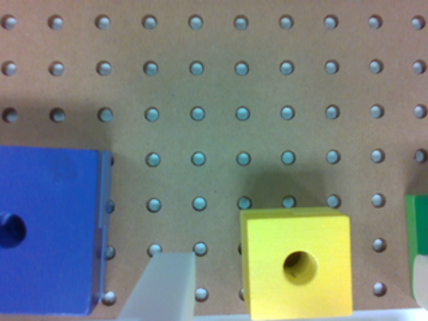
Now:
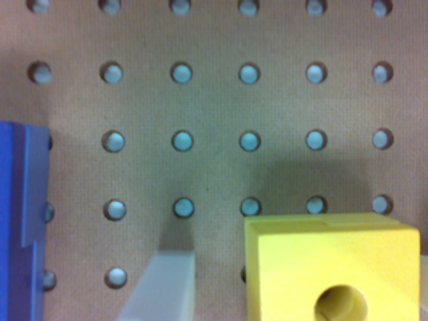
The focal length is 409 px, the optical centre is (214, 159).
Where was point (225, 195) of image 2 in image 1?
[227, 195]
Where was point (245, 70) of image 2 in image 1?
[240, 110]
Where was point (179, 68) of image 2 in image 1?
[196, 110]
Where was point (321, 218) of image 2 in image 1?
[290, 210]
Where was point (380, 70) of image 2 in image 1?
[331, 110]
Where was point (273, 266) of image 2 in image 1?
[257, 239]
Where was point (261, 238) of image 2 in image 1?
[249, 222]
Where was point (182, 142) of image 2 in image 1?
[198, 159]
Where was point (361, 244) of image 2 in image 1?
[312, 224]
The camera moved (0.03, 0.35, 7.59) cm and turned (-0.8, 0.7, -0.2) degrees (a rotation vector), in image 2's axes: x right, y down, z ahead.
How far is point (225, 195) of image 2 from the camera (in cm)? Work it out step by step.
Match in image 1: (227, 195)
Lens distortion: small
With the camera's turn undone = (227, 195) rotated by (0.8, -0.7, 0.2) degrees = (222, 189)
Parallax in y = 189 - 195 = -6 px, too small to triangulate
Depth by eye ≈ 15.4 cm
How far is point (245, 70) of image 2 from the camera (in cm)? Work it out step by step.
Match in image 1: (240, 110)
Lens distortion: small
With the camera's turn undone = (240, 110) rotated by (0.8, -0.7, 0.2) degrees = (235, 104)
Parallax in y = 104 - 70 = 34 px
Pixels from centre = 104 - 159 = -55 px
Depth = (focal length · move down - pixels from centre · move ahead) / parallax = (409 · 0.35 - (-55) · 7.59) / 34 = (143.15 - (-417.45)) / 34 = 560.6 / 34 = 16.5 cm
